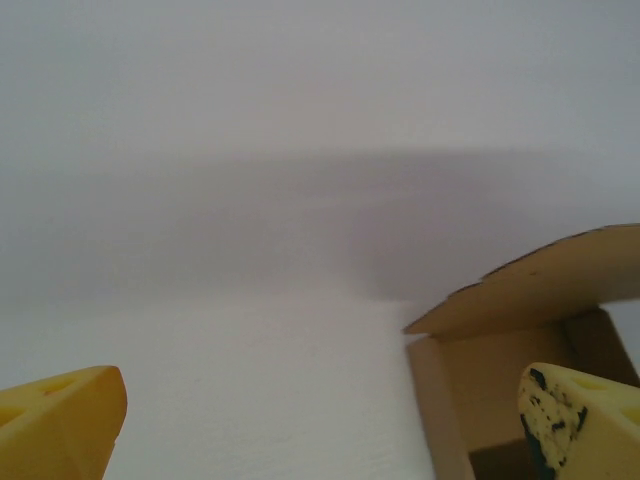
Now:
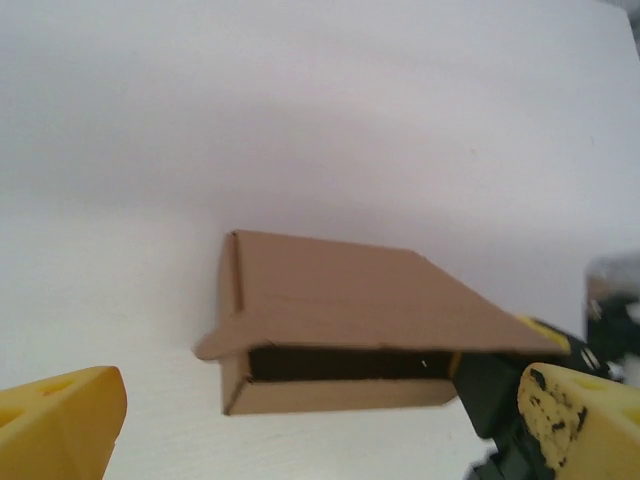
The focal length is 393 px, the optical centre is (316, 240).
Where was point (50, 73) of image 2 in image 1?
[223, 153]
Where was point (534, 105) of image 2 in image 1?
[631, 105]
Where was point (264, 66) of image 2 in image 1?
[382, 117]
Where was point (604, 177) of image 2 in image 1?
out of view
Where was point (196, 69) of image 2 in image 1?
[329, 129]
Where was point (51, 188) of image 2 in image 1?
[240, 245]
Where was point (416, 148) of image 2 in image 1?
[528, 165]
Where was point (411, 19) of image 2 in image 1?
[494, 52]
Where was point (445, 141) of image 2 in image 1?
[553, 154]
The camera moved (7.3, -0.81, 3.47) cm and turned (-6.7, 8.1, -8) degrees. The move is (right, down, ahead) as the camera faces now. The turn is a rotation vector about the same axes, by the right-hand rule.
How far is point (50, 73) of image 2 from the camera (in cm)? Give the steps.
In image 1: (223, 153)
Lens distortion: small
With the camera's turn undone = (223, 153) rotated by (6.7, -8.1, 8) degrees = (175, 81)
Shift in x = 175 - 50 = 125 px
Pixels from centre = 175 - 316 = -141 px
Depth = (focal length * move right - pixels from centre * move ahead) / shift = (393 * 7.3 - (-141) * 3.47) / 125 = (2868.9 - (-489.27)) / 125 = 3358.17 / 125 = 26.9 cm
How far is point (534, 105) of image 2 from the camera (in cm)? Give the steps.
In image 1: (631, 105)
Lens distortion: small
With the camera's turn undone = (631, 105) rotated by (6.7, -8.1, 8) degrees = (576, 108)
Shift in x = 576 - 534 = 42 px
Pixels from centre = 576 - 316 = 260 px
Depth = (focal length * move right - pixels from centre * move ahead) / shift = (393 * 7.3 - 260 * 3.47) / 42 = (2868.9 - 902.2) / 42 = 1966.7 / 42 = 46.8 cm
